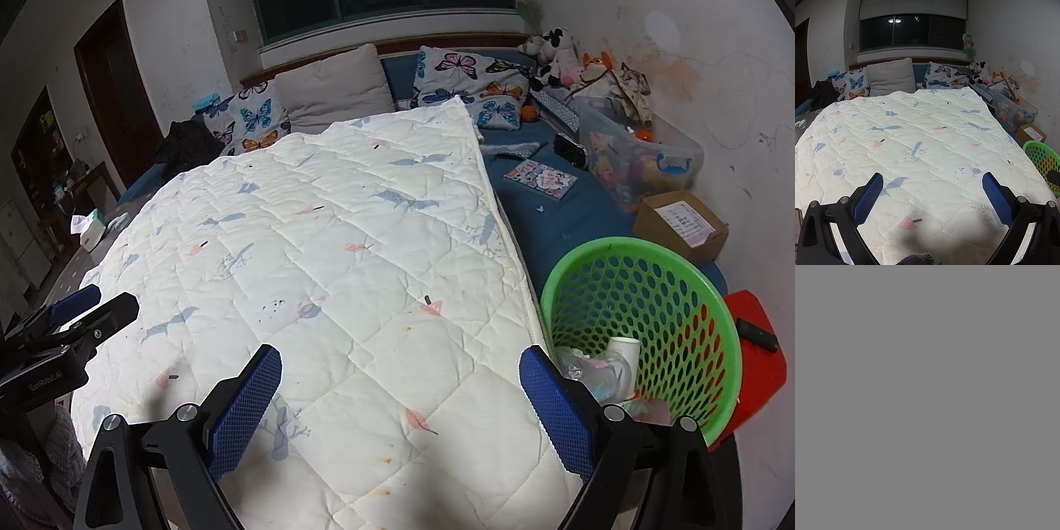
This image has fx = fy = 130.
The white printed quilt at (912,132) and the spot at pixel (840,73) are 1.897 meters apart.
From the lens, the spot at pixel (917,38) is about 1.892 meters away.
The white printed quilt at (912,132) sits 0.347 meters from the camera.
